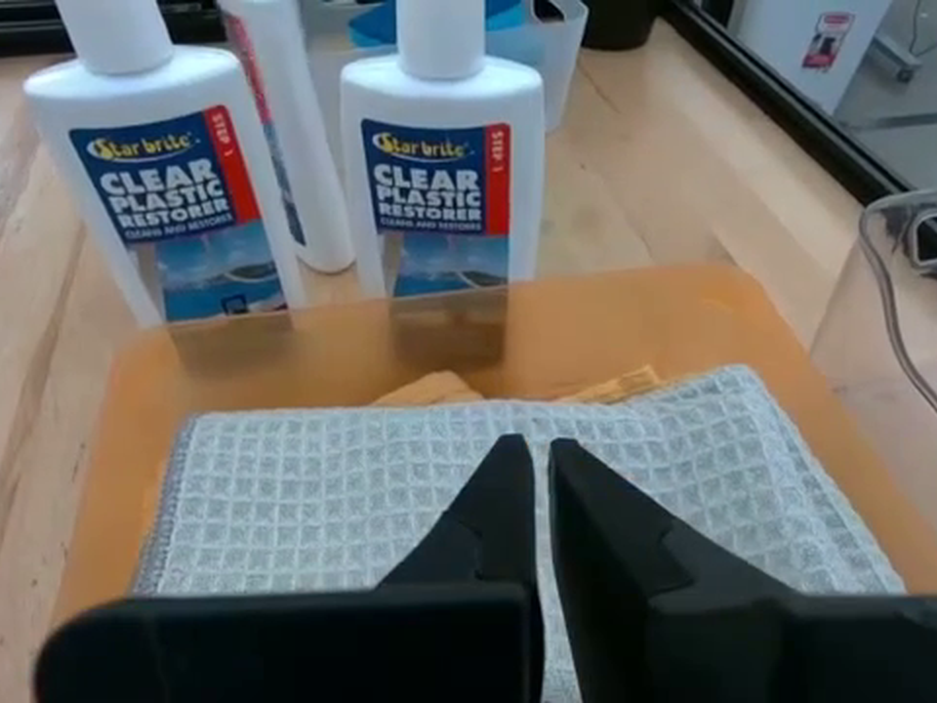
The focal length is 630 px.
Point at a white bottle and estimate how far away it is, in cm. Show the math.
Location: (141, 108)
Opposite edges: (72, 189), (261, 126)
Apparent span = sqrt((261 - 72)^2 + (189 - 126)^2) = 199 px
Actual span: about 6.7 cm
Depth = focal length * actual span / apparent span = 630 * 6.7 / 199 = 21.2 cm
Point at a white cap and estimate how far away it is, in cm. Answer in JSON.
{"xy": [137, 47], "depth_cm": 18.8}
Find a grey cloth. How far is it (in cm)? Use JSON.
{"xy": [307, 495], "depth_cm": 18.3}
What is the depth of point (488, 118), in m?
0.200
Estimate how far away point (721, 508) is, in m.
0.173
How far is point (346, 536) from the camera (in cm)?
17.3
